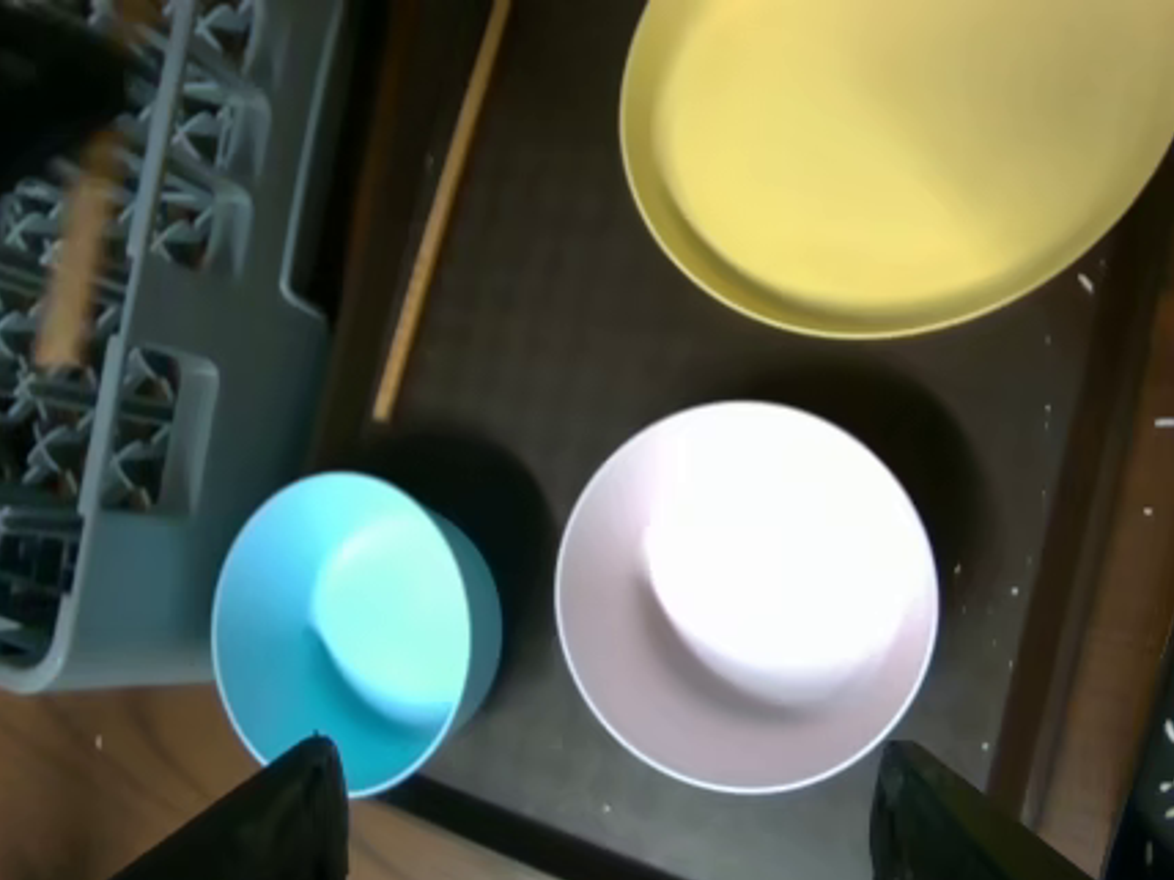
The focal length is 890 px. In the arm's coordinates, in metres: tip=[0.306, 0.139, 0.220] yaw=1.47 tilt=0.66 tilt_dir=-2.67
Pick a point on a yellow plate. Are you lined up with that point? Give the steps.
Yellow plate: at (895, 152)
Where the gripper would land if lowered straight down: (852, 669)
Offset right in the picture ≈ 0.018 m
Offset up in the picture ≈ 0.178 m
Picture right, in the arm's axes = (cos(yaw), sin(yaw)) = (cos(1.47), sin(1.47)) = (0.101, 0.995)
Picture up, in the arm's axes = (-sin(yaw), cos(yaw)) = (-0.995, 0.101)
Move = offset right * picture right + offset up * picture up = 0.018 * (0.101, 0.995) + 0.178 * (-0.995, 0.101) = (-0.175, 0.036) m
Goal = tip + move = (0.306, 0.139) + (-0.175, 0.036) = (0.131, 0.175) m
Distance to move = sqrt((-0.175)^2 + 0.036^2) = 0.179 m
Lined up (within 0.02 m)? 0.179 >= 0.02, so no
